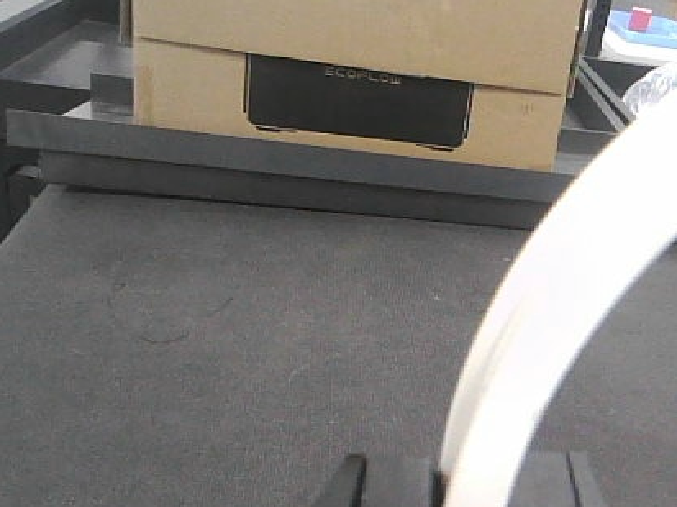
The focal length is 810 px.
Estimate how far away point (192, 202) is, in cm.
88.3
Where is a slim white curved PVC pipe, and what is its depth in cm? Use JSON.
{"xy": [633, 199], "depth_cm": 8.5}
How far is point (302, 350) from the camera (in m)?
0.68
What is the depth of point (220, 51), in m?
0.83
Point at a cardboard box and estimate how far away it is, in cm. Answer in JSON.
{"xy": [354, 36], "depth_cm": 83.9}
